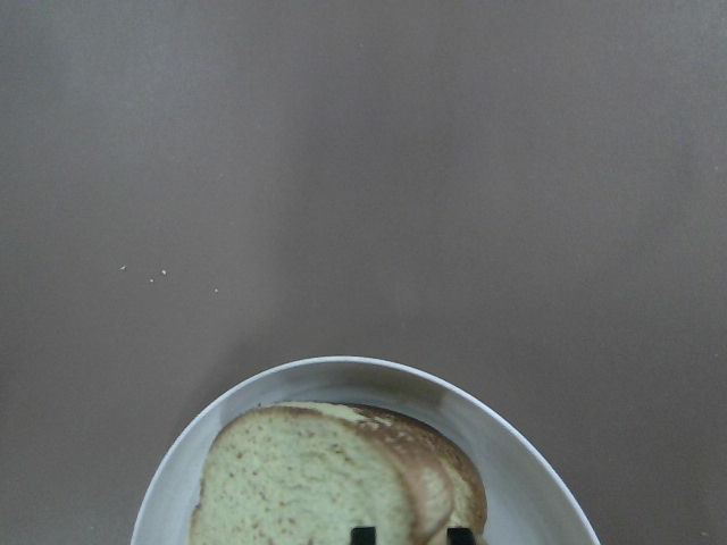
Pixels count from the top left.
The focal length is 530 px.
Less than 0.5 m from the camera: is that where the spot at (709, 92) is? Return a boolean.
true

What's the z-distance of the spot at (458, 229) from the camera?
0.235 m

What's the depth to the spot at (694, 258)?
0.202 m

